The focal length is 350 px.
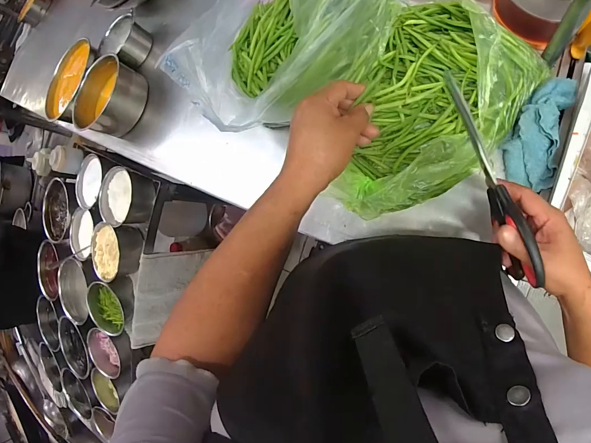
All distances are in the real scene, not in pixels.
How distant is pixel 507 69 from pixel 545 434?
42.4cm

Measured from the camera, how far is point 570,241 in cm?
25.0

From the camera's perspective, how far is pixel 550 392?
0.146m

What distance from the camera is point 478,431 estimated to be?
0.146 meters

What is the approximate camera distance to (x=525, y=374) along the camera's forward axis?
0.164 meters

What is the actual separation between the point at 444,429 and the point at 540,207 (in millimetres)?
237

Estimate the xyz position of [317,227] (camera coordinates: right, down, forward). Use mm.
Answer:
(30, 8, 484)

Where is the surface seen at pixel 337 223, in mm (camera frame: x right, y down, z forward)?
(59, 3, 482)

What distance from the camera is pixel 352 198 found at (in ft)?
1.412

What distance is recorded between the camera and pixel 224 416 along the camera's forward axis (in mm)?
197

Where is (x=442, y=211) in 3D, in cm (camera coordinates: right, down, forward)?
(19.4, -1.4, 42.8)

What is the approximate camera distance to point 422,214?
1.434 feet

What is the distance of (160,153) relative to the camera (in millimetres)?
614

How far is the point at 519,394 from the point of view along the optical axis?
0.149 meters
